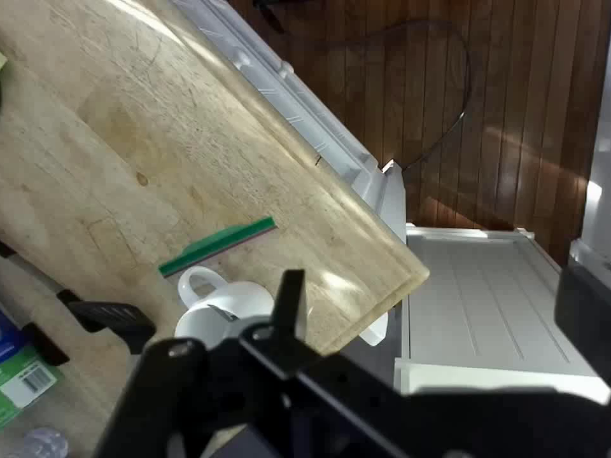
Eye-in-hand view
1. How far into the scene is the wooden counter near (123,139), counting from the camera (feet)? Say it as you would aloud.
Two feet.
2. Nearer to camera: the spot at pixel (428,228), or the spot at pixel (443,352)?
The spot at pixel (443,352).
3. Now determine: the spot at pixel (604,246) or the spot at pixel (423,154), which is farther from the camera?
The spot at pixel (423,154).
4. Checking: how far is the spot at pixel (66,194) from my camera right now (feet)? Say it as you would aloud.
Two feet.
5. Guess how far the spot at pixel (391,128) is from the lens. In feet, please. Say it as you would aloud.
Five feet.
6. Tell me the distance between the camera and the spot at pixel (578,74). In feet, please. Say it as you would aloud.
Four feet.
